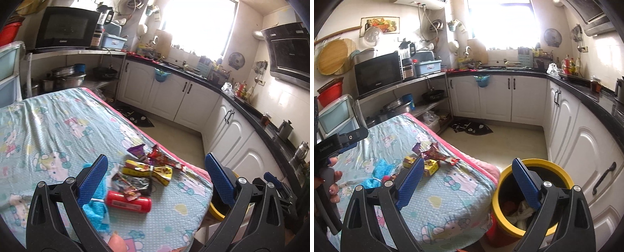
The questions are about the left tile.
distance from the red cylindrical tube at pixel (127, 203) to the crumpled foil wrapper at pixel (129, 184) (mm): 44
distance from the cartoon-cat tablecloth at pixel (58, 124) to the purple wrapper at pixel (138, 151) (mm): 286
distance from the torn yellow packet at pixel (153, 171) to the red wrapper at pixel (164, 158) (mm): 63
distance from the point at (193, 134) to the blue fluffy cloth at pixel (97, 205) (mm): 1575
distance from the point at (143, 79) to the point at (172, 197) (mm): 1367
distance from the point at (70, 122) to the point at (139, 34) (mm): 1741
